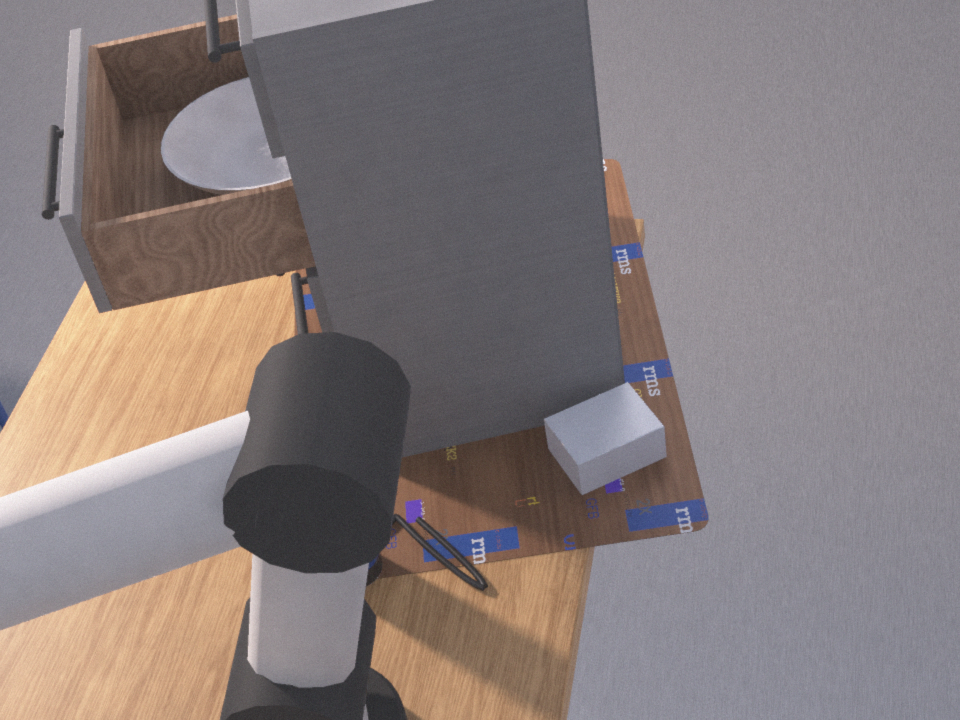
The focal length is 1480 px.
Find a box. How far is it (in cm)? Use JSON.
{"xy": [605, 438], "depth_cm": 136.1}
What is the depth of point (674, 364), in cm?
270.2
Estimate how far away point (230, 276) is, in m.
1.273
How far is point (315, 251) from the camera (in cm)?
125.4
